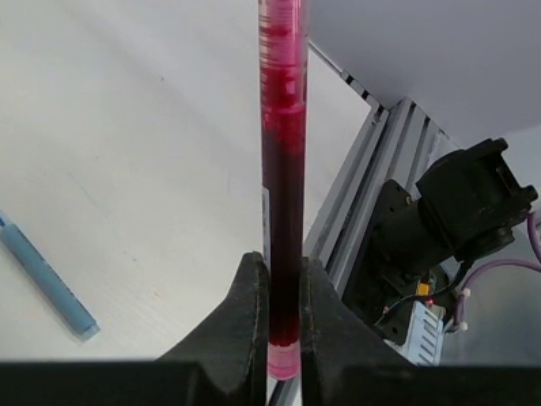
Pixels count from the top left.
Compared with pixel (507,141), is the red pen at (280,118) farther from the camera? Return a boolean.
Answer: false
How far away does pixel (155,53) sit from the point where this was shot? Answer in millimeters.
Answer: around 482 millimeters
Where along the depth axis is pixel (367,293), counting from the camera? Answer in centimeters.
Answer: around 46.8 centimeters
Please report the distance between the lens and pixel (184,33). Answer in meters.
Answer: around 0.523 meters
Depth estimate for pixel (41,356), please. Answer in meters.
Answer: around 0.293 meters
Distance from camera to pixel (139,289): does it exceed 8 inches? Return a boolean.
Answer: true
